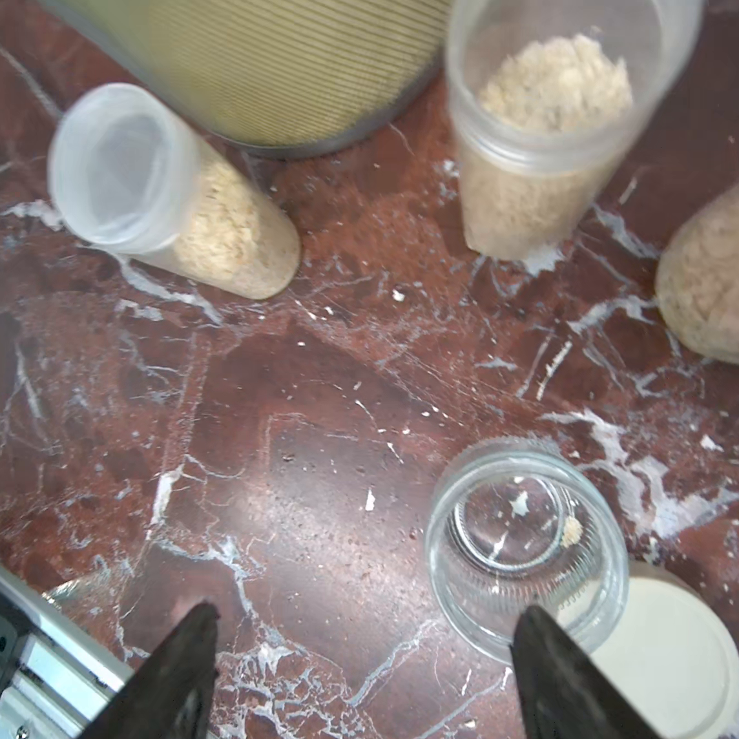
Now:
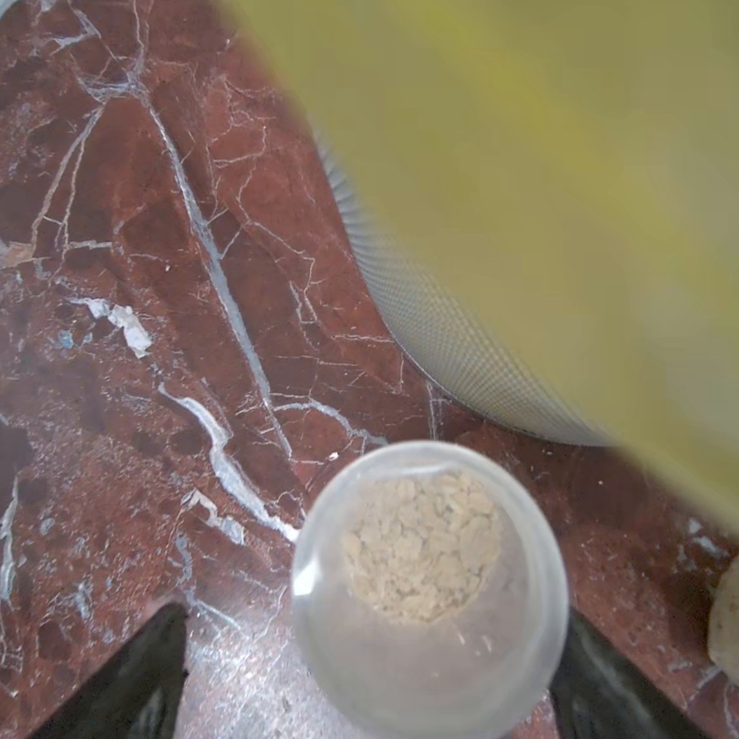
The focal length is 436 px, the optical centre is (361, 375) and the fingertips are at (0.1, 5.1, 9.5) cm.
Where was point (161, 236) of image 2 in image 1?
[40, 138]
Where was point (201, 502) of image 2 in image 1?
[127, 305]
